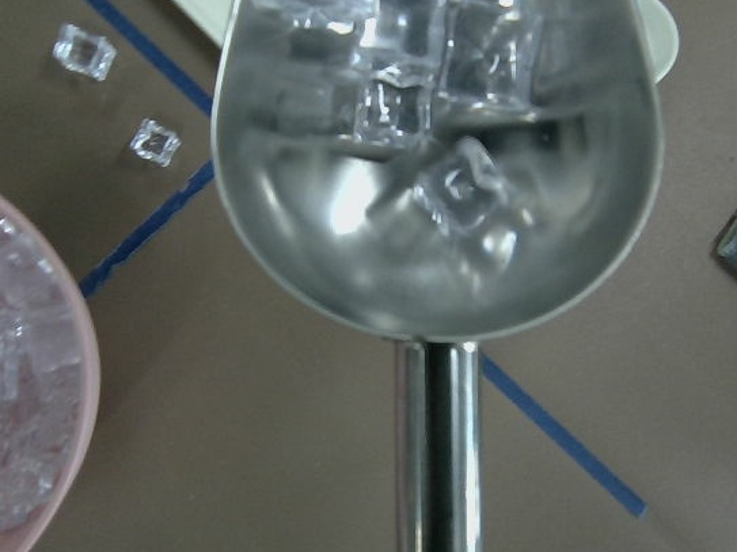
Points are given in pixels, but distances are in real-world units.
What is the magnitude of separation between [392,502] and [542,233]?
25.0 centimetres

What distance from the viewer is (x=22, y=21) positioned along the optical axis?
373mm

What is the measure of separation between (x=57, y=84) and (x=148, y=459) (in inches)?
8.73

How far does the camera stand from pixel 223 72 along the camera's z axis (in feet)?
0.47

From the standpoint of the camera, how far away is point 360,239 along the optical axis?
14.7 centimetres

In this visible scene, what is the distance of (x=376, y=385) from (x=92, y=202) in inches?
7.60

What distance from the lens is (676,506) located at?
1.202 feet

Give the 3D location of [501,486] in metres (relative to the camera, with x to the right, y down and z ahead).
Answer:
(0.077, 0.121, 0.360)

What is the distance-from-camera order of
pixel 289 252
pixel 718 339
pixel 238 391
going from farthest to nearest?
pixel 718 339, pixel 238 391, pixel 289 252

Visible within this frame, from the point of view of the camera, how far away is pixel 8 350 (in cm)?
28.6

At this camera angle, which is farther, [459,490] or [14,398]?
[14,398]

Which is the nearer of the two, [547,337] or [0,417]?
[0,417]

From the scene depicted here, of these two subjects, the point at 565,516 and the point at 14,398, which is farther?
the point at 565,516

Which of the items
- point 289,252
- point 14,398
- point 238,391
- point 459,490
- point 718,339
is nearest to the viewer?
point 459,490

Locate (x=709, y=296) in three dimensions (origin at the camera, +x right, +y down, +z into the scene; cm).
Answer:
(21.1, 1.3, 38.4)

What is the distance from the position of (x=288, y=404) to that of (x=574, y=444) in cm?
16.9

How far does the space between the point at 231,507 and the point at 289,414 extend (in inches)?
2.31

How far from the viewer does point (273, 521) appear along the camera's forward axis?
34.7 cm

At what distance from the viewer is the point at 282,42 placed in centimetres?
15.0

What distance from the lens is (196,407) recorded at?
0.35 metres

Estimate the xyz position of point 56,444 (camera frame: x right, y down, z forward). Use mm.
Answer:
(-137, 74, 279)

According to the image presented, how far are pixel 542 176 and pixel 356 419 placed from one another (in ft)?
0.78

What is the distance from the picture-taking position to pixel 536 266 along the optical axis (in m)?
0.14
